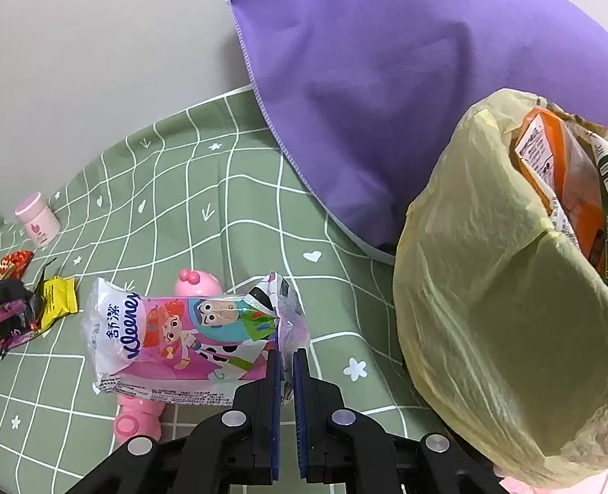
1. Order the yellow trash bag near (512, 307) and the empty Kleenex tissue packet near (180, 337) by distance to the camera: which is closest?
The yellow trash bag.
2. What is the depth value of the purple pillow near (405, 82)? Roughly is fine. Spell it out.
Twenty-three centimetres.
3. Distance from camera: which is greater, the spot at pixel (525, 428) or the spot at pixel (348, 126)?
The spot at pixel (348, 126).
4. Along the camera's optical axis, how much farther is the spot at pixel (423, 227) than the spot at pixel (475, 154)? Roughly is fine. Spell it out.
Three centimetres.
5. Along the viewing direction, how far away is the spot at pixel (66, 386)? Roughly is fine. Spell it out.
Sixteen centimetres.
